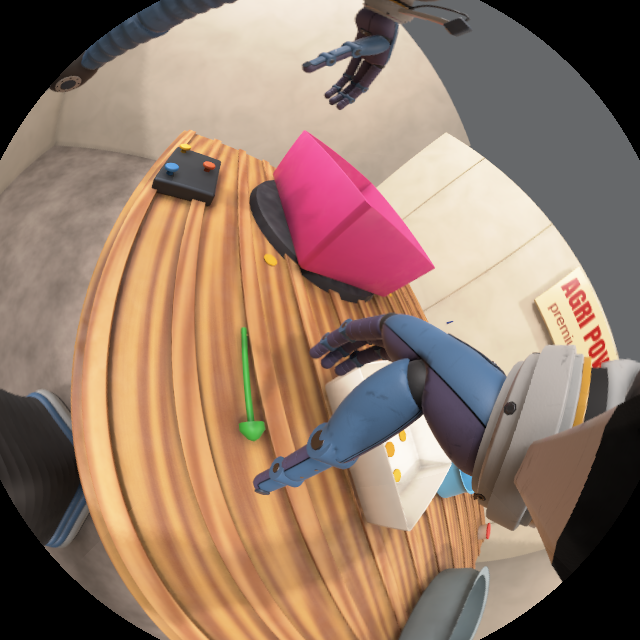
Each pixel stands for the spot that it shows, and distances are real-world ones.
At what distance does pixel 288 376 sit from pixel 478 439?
0.340m

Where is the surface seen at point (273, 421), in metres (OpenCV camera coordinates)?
(-0.069, 0.150, 0.289)

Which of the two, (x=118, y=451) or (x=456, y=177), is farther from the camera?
(x=456, y=177)

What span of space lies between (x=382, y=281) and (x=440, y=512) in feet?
2.686

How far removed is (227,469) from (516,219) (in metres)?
1.928

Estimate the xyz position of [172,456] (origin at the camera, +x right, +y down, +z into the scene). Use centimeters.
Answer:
(-17.8, 16.4, 17.9)

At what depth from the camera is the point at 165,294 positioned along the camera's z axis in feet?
0.896

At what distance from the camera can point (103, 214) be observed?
759 mm

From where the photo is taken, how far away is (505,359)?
1.023 meters

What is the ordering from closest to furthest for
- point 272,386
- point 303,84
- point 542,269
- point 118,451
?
point 118,451 → point 272,386 → point 542,269 → point 303,84

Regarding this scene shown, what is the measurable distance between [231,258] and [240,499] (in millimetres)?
423

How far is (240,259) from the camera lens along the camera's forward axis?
0.406 metres

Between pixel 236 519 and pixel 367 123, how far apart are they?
2748 millimetres

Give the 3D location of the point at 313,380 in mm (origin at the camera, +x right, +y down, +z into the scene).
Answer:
(-12, 115, 397)

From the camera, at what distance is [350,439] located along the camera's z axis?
83 mm

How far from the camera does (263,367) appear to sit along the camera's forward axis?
0.326 m

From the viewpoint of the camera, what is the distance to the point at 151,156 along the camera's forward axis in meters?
1.174

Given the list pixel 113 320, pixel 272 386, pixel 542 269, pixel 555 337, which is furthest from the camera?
pixel 542 269

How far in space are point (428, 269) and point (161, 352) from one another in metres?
0.730

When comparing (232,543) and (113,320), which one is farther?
(113,320)

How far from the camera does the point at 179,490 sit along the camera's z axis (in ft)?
0.524

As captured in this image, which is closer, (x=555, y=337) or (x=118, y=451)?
(x=118, y=451)

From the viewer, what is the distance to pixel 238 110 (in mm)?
1156
